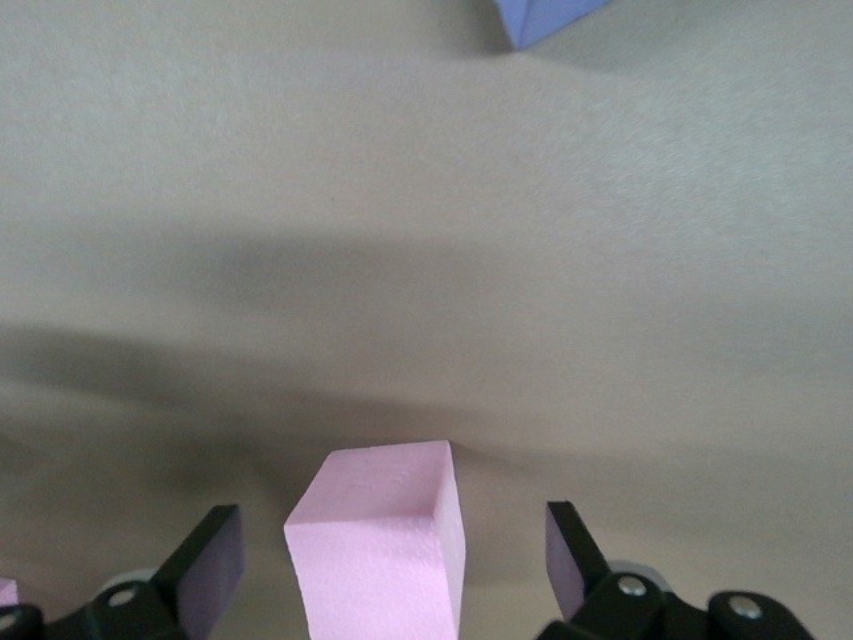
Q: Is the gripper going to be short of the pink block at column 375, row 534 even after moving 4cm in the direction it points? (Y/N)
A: N
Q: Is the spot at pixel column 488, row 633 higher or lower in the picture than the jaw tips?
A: The spot at pixel column 488, row 633 is lower in the picture.
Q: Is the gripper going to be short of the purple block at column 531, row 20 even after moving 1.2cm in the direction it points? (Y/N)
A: Y
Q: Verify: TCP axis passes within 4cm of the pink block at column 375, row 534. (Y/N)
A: Y
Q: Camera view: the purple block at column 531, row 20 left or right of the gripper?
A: I'd say right.
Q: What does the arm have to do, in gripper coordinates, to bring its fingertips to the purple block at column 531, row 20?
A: Move the gripper 4.6cm to the right, 16.0cm up and 2.9cm forward.
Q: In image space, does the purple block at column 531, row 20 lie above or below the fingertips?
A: The purple block at column 531, row 20 appears above the fingertips in the camera image.
